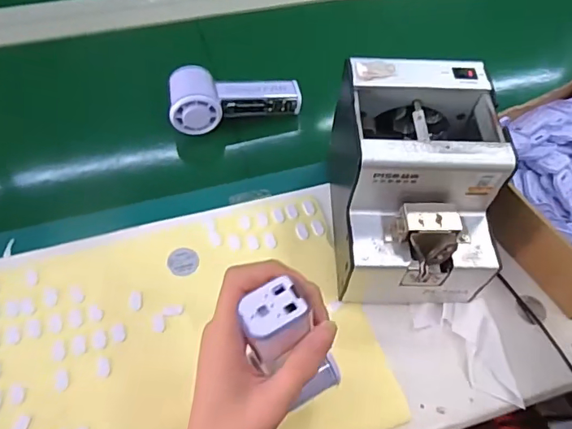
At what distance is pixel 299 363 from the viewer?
277mm

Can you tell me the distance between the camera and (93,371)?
1.326 feet

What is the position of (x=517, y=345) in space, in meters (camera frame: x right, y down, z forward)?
(0.221, 0.125, 0.454)

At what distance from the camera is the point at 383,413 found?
0.408 meters

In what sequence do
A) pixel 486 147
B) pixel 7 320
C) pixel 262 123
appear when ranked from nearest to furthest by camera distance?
pixel 486 147
pixel 7 320
pixel 262 123

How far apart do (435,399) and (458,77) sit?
0.280 m

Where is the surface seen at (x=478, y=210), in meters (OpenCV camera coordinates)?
(0.169, -0.003, 0.417)

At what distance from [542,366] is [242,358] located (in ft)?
1.029

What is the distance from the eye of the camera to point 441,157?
0.367 m

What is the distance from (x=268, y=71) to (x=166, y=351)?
1.626 ft

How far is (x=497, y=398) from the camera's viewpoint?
415mm

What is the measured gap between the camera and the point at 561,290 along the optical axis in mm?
457

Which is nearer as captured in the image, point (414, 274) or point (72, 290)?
point (414, 274)

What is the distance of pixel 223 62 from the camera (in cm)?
70.5

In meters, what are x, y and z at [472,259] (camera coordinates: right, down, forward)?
(0.154, 0.037, 0.394)

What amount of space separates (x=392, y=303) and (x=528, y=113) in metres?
0.275

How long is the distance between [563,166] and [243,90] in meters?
0.355

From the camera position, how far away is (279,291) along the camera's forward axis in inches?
10.47

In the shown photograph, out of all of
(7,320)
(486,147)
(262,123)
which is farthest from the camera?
(262,123)

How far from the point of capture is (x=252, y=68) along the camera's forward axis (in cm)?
74.4

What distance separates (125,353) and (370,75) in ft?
1.051

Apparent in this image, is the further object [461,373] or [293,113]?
[293,113]

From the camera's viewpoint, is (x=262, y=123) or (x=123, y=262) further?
(x=262, y=123)
